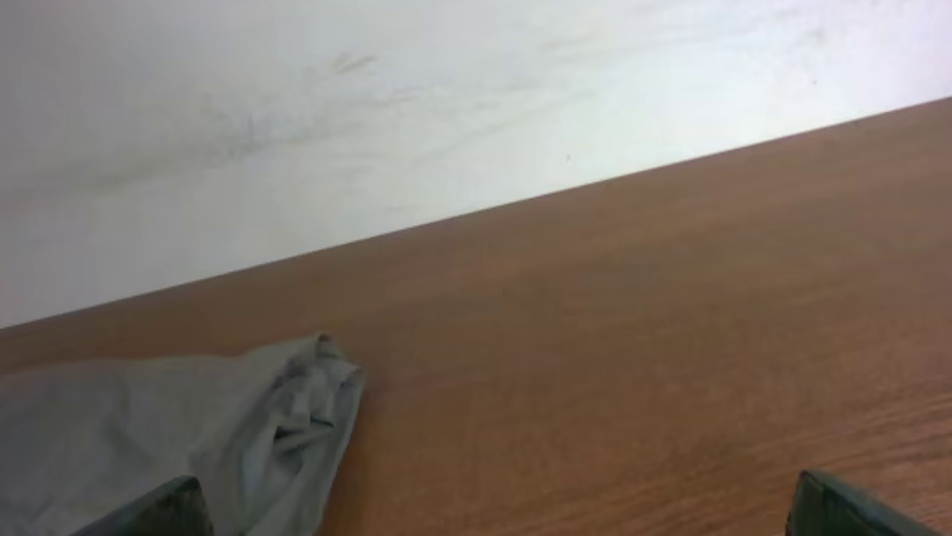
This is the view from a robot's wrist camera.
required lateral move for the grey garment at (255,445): Left
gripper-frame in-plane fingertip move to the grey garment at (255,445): Left: 13 centimetres; down: 13 centimetres
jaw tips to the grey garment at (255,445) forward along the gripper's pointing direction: 17 centimetres
